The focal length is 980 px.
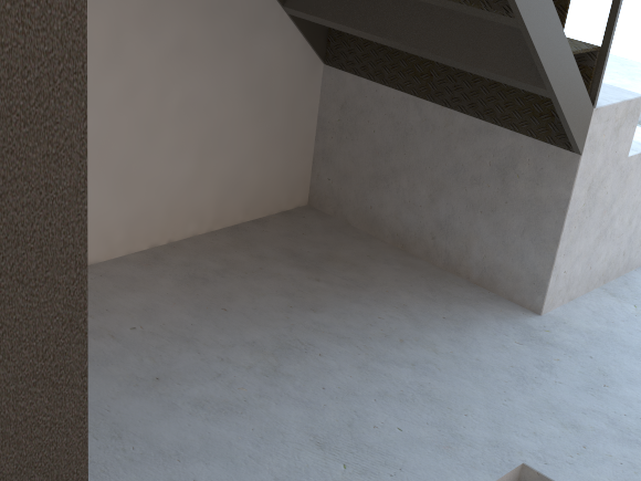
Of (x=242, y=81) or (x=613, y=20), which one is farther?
(x=242, y=81)

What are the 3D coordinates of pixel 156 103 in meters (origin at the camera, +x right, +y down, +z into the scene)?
(-0.55, -0.45, 3.30)

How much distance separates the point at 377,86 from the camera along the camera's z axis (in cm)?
366

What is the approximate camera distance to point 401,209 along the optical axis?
12.1 ft

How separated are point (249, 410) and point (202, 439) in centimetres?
19

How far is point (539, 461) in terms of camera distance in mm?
2566

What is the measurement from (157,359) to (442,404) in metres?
0.84

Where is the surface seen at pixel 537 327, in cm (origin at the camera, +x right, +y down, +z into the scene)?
(73, 29, 328)

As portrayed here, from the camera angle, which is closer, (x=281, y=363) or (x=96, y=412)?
(x=96, y=412)

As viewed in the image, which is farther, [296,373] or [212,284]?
[212,284]

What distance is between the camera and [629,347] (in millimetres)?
3219

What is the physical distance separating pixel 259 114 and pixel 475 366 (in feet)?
4.25

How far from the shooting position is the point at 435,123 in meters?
3.51

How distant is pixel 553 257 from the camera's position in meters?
3.28

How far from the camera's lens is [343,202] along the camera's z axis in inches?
154

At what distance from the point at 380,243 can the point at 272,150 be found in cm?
55

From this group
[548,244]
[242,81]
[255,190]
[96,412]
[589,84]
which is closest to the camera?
[96,412]

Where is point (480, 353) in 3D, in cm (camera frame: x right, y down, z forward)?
(51, 36, 307)

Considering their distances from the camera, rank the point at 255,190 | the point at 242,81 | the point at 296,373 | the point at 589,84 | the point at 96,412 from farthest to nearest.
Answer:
the point at 255,190
the point at 242,81
the point at 589,84
the point at 296,373
the point at 96,412

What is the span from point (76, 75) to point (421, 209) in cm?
230

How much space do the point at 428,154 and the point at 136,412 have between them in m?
1.53

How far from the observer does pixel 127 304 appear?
3.10 metres

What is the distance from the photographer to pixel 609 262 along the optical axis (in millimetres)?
3616
